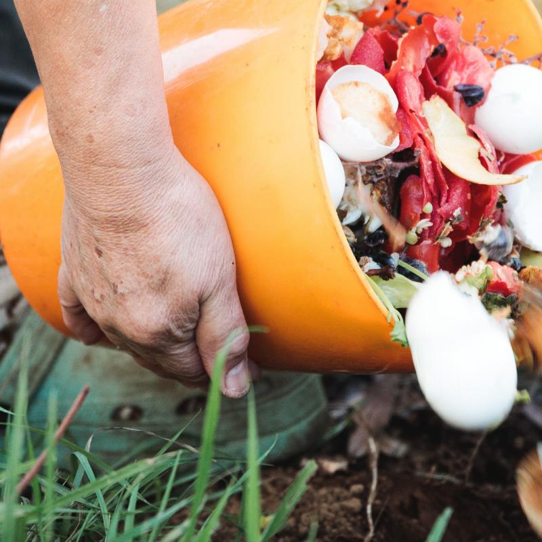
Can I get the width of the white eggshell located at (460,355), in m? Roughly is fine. 0.04 meters.
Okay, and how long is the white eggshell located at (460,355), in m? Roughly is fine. 0.06 meters.
